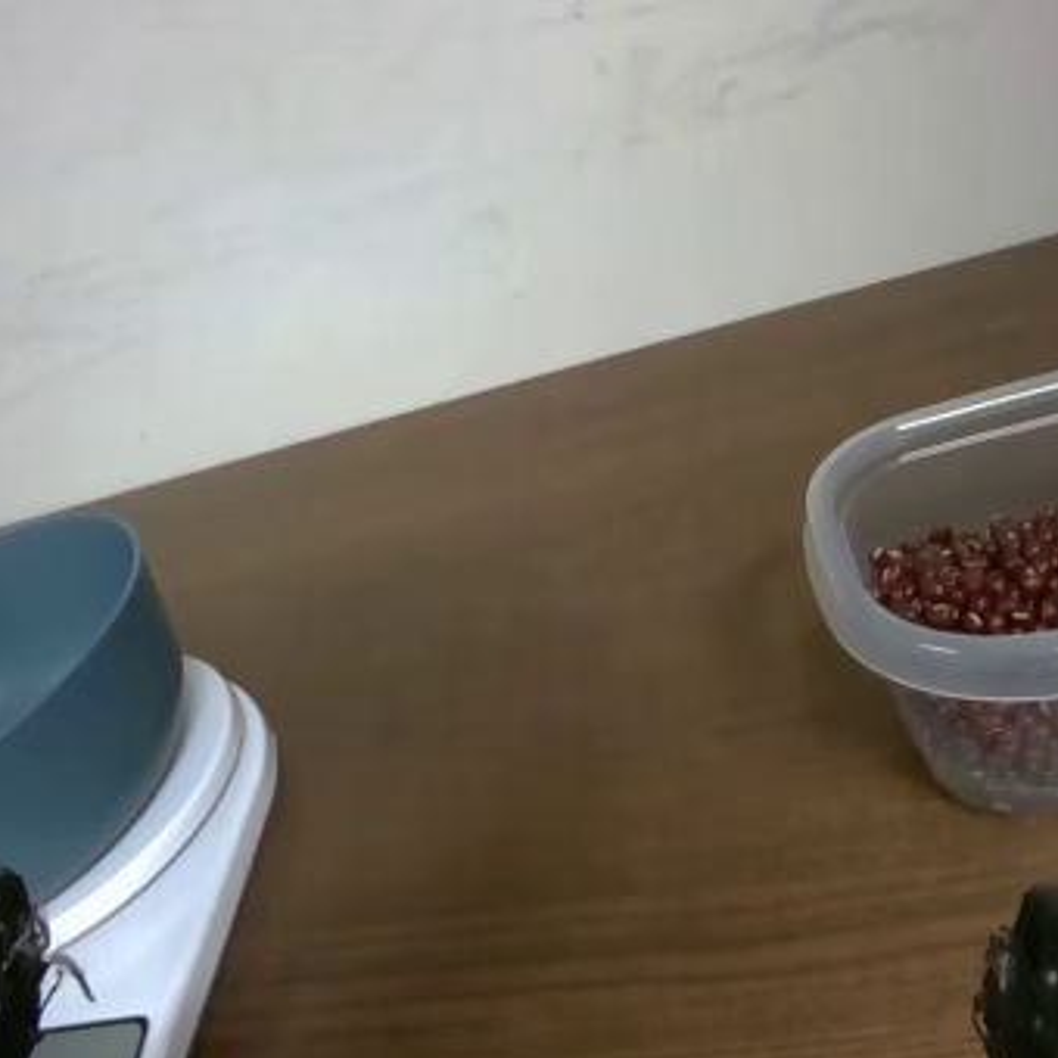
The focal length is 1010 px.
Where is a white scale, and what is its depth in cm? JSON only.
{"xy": [141, 916], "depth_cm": 30.8}
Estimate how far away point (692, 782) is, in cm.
31.6
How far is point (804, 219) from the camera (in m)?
0.56
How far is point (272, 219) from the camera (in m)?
0.58
